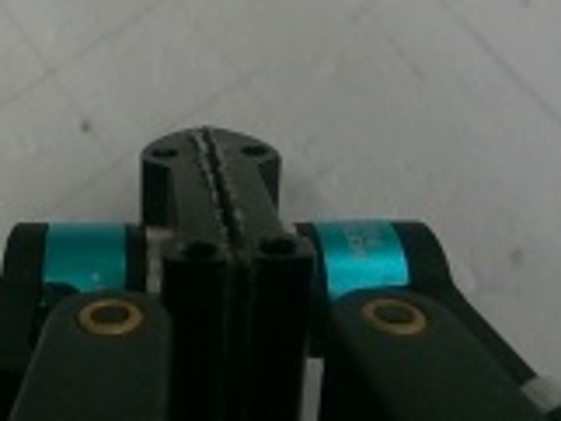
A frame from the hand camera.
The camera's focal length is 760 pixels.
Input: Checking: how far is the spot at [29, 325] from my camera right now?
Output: 6.7 centimeters
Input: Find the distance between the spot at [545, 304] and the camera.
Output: 11.1 centimeters
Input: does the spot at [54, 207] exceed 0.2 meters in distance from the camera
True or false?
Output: false
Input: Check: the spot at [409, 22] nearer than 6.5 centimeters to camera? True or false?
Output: false
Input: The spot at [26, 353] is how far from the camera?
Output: 6.5 centimeters
